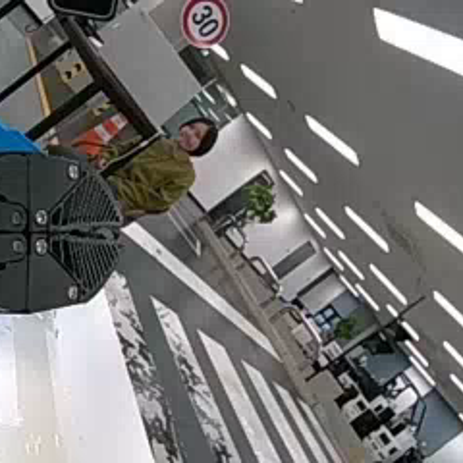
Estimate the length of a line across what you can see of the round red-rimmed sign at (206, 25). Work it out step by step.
Real span ≈ 41.0 cm
Endpoints: (182, 25), (228, 25)
Apparent span = 228 - 182 = 46 px
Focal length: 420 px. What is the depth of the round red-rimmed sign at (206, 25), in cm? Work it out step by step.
Depth = focal length · real span / apparent span = 420 · 41.0 / 46 = 374.3 cm
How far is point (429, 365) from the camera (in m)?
9.18
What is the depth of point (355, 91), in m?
4.40
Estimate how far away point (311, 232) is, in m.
8.31
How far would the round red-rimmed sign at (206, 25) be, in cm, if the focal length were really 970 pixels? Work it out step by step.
Depth = focal length · real span / apparent span = 970 · 41.0 / 46 = 864.6 cm
